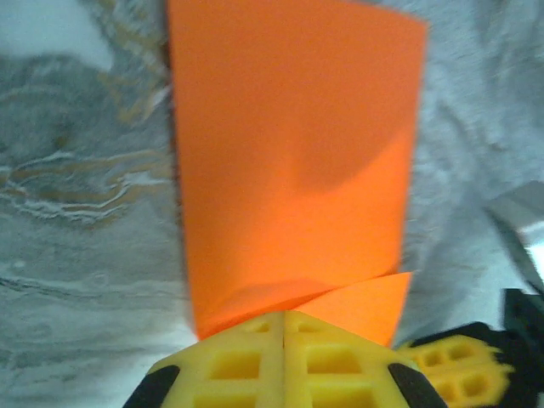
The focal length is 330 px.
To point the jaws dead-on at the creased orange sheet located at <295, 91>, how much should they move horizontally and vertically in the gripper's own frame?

4 millimetres right / 58 millimetres up

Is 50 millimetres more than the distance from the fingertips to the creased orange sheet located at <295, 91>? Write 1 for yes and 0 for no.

0

